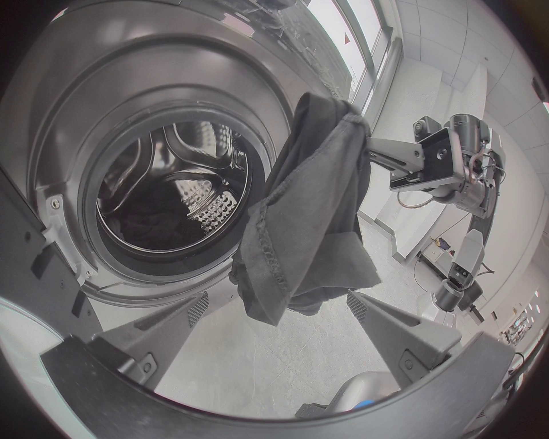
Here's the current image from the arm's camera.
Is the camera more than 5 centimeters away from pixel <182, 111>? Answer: Yes.
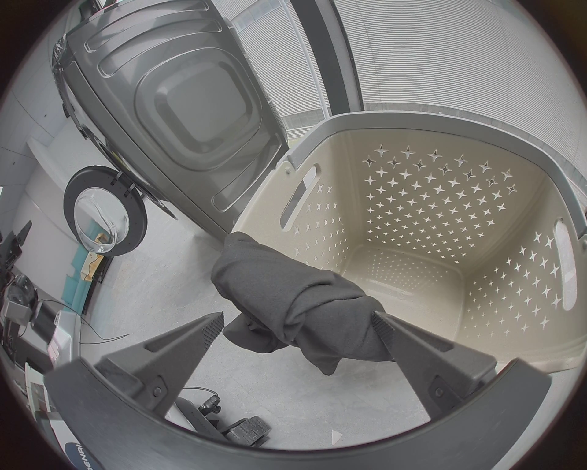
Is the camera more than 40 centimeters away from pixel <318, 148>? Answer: No.
